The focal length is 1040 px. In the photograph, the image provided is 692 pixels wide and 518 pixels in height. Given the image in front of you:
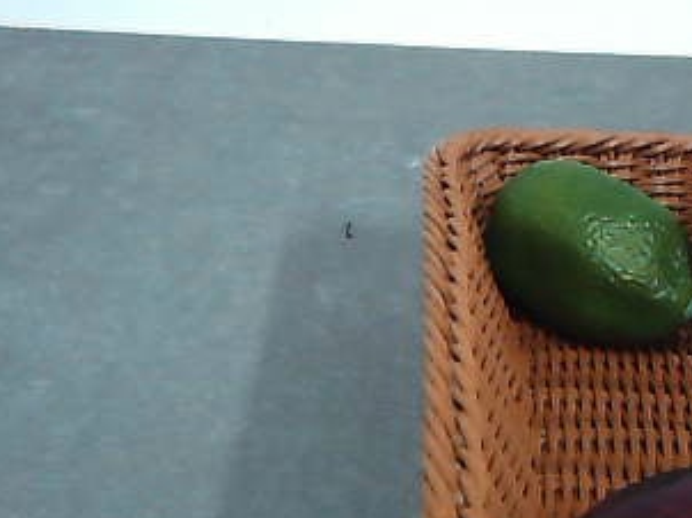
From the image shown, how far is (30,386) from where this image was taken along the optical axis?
373mm

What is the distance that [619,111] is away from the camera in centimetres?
62.0

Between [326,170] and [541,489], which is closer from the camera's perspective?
[541,489]

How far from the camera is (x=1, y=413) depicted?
359 millimetres

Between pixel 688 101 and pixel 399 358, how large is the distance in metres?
0.343

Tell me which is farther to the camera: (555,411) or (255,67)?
(255,67)

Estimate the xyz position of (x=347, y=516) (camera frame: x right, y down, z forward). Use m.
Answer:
(0.000, 0.077, 0.310)

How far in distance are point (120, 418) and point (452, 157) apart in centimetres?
15.0

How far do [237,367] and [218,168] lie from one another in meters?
0.182

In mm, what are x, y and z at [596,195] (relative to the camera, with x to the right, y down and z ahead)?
(87, -22, 356)

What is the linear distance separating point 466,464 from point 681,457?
4.54 inches

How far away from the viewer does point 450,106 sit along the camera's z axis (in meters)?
0.625

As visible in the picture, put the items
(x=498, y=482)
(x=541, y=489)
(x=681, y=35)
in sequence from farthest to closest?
(x=681, y=35), (x=541, y=489), (x=498, y=482)

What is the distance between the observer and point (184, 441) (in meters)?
0.344

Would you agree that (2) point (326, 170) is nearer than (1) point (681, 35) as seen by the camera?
Yes

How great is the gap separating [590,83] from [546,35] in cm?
6.5

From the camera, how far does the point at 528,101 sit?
631mm

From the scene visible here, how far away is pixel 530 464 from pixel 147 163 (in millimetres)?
305

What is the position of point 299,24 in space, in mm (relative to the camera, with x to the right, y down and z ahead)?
(-30, -158, 722)

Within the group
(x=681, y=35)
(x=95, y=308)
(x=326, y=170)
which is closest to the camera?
(x=95, y=308)

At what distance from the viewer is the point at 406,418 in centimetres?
35.3

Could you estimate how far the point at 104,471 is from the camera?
1.087 ft

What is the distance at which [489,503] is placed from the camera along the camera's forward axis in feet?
0.724
